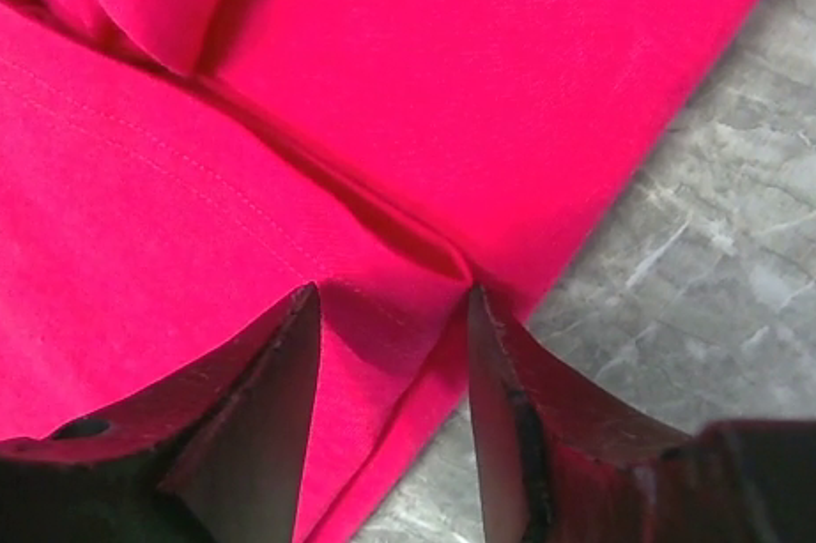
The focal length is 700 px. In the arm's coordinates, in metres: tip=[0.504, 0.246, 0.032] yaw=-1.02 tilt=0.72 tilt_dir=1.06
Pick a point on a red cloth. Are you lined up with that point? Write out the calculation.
Red cloth: pixel (427, 16)
Going straight down, the gripper lands at: (391, 303)
Gap right in the image ≈ 0.007 m
Gap up in the image ≈ 0.059 m
Image right, in the arm's axes = (cos(yaw), sin(yaw)) = (cos(-1.02), sin(-1.02)) = (0.523, -0.852)
Image up, in the arm's axes = (-sin(yaw), cos(yaw)) = (0.852, 0.523)
Move = gap right * image right + gap up * image up = 0.007 * (0.523, -0.852) + 0.059 * (0.852, 0.523) = (0.054, 0.025) m
Goal = tip + move = (0.504, 0.246) + (0.054, 0.025) = (0.558, 0.271) m
Distance to move = sqrt(0.054^2 + 0.025^2) = 0.060 m
Lined up (within 0.02 m)? 0.060 >= 0.02, so no
